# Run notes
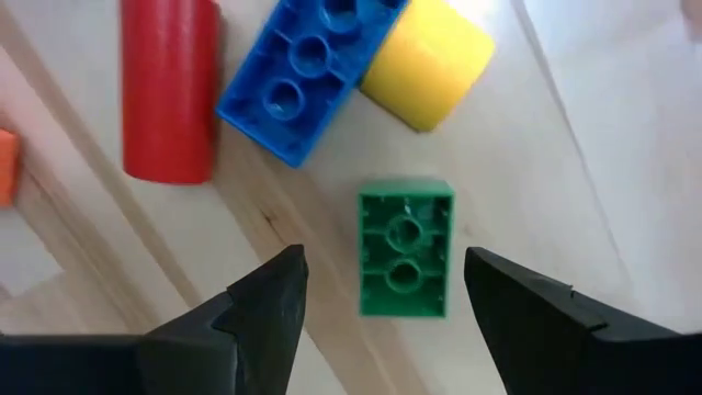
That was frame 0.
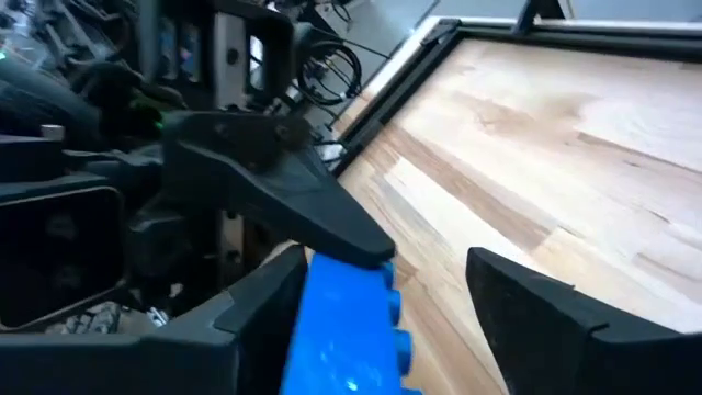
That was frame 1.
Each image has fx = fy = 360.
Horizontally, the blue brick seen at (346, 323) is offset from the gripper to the left.
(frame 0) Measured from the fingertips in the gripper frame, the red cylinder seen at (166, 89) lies 2.7 inches to the left, 1.9 inches up and 0.7 inches forward.
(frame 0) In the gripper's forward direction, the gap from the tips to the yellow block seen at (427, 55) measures 0.7 inches.
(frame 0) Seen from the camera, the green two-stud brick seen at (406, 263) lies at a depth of 5.0 inches.
